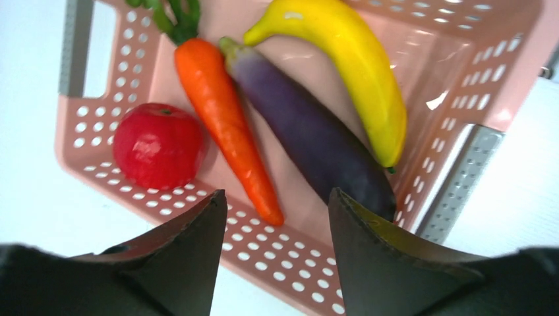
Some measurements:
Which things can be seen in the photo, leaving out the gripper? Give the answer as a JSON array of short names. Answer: ["basket", "carrot", "eggplant", "banana", "round red fruit or vegetable"]
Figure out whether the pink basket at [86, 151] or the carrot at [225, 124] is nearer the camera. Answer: The carrot
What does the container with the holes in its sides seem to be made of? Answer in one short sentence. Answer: It seems to be made of plastic.
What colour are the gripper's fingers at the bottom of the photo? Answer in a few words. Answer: Black
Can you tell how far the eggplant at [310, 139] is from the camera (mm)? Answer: 205 millimetres
